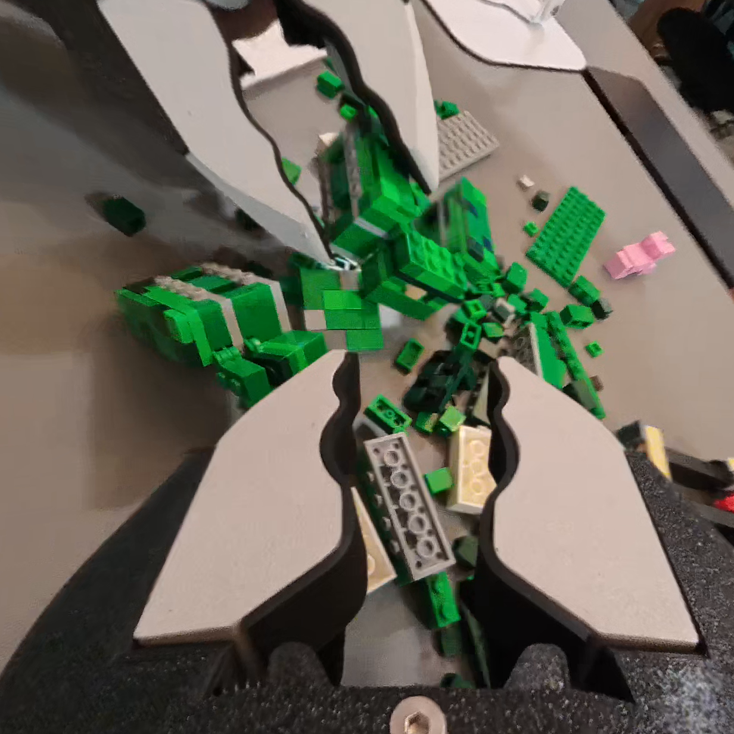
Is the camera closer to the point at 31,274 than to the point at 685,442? yes
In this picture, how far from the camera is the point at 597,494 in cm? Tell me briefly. Around 7.7 cm.
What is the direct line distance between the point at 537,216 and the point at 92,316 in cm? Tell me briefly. About 25.0 cm, straight-line.
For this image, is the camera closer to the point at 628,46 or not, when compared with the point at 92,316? no
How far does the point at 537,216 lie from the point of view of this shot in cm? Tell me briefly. Estimated at 30.1 cm.
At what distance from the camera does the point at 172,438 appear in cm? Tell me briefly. Its depth is about 16.1 cm.
